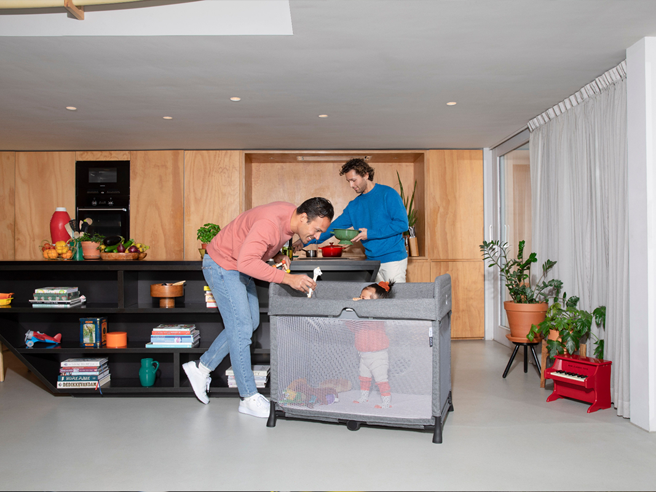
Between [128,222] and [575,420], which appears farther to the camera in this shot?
[128,222]

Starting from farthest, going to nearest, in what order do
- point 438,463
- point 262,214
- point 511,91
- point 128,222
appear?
point 128,222 → point 511,91 → point 262,214 → point 438,463

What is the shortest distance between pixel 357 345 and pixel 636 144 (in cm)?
184

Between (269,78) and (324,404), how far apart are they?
1979mm

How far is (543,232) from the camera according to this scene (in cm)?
372

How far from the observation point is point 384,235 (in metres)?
3.38

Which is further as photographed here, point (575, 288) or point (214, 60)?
point (575, 288)

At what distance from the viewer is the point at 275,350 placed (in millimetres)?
2446

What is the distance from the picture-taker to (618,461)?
210 cm

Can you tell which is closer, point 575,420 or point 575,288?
point 575,420

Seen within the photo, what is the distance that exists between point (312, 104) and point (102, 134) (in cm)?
219

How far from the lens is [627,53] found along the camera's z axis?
8.49 ft

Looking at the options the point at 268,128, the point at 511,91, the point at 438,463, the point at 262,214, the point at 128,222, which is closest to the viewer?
the point at 438,463

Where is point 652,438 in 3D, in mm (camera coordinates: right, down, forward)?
(1612, 959, 2362)

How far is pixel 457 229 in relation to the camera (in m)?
5.02

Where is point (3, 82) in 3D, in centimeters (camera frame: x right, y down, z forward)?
(-206, -104, 303)

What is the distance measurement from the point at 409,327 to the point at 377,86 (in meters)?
1.71

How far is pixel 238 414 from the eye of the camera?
108 inches

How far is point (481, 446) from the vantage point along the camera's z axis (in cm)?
225

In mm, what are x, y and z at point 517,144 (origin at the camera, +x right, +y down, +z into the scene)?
(1741, -936, 4368)

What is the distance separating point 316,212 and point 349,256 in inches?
112

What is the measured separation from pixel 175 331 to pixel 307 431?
3.71 ft

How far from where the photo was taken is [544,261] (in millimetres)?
3723
